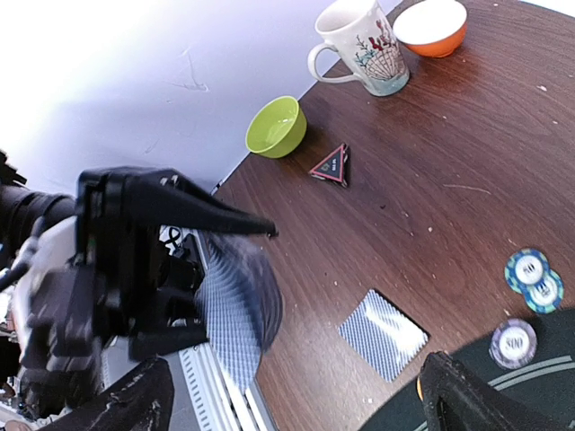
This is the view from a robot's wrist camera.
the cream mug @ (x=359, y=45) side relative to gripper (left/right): Right
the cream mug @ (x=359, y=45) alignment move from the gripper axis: Right: 3.3 in, up: 5.8 in
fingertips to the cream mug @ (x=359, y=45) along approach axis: 13.1 in
